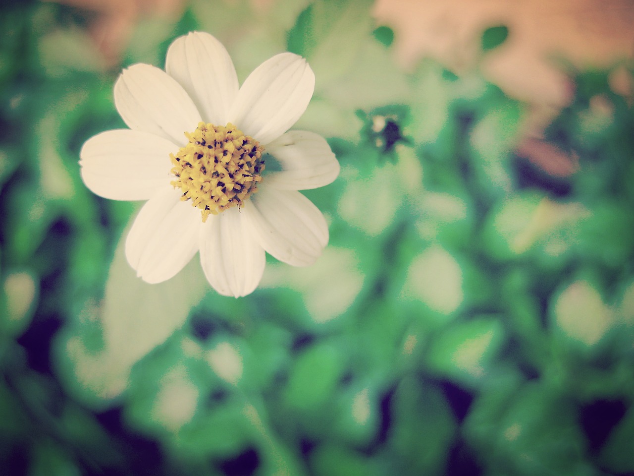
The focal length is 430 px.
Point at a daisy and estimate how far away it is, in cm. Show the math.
Pixel: (214, 165)
Opposite edges: (169, 49), (264, 268)
Span in pixels = √((264 − 169)² + (268 − 49)²) = 239 px
Real span ≈ 2.8 cm
Depth = focal length × real span ÷ span in pixels = 430 × 2.8 ÷ 239 = 5.0 cm
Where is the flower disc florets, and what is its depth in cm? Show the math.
Pixel: (217, 168)
Opposite edges: (181, 196), (256, 140)
Span in pixels = √((256 − 181)² + (196 − 140)²) = 94 px
Real span ≈ 1.0 cm
Depth = focal length × real span ÷ span in pixels = 430 × 1.0 ÷ 94 = 4.6 cm
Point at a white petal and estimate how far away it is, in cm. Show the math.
Pixel: (126, 164)
Opposite edges: (79, 164), (170, 163)
Span in pixels = √((170 − 79)² + (164 − 163)²) = 91 px
Real span ≈ 1.1 cm
Depth = focal length × real span ÷ span in pixels = 430 × 1.1 ÷ 91 = 5.2 cm
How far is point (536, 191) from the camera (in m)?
0.057
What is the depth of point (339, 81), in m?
0.056
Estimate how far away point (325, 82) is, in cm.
5.6
